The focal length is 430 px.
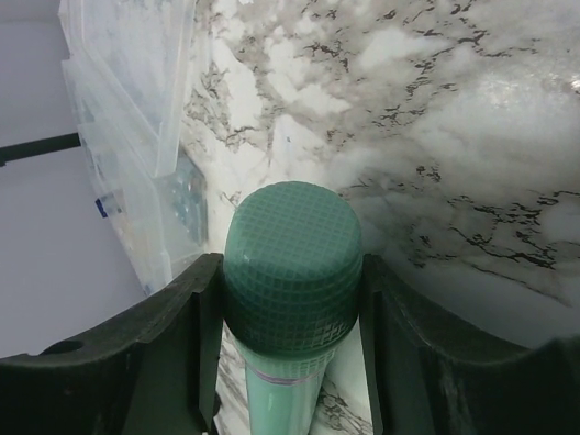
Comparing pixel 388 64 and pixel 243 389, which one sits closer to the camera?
pixel 388 64

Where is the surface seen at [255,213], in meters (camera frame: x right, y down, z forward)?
(-0.009, -0.001, 0.119)

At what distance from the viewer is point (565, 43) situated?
0.078m

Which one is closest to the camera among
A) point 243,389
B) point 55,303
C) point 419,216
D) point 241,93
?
point 419,216

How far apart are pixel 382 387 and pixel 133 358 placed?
0.058 meters

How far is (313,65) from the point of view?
145 mm

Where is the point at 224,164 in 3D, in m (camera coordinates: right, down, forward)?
(-0.036, -0.029, 0.240)

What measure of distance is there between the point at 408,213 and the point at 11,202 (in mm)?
634

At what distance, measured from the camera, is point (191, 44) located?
226 millimetres

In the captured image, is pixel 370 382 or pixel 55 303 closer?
pixel 370 382

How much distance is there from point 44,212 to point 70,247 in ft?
0.202

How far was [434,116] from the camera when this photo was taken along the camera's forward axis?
4.30 inches

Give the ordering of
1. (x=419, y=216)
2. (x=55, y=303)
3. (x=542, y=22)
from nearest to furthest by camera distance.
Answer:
(x=542, y=22) → (x=419, y=216) → (x=55, y=303)

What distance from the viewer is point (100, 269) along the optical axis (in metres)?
0.667

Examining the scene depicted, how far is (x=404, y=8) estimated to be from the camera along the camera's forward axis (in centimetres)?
10.6

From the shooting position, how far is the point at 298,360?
12.4 centimetres

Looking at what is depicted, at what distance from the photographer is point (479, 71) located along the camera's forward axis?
0.310 feet

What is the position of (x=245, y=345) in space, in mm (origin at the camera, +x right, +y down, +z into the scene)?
(-13, 37, 127)

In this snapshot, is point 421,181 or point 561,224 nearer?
point 561,224

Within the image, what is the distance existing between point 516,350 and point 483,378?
31 millimetres

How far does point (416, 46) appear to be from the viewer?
107mm

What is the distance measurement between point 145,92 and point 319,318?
0.266 m

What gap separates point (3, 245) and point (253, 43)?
0.583m
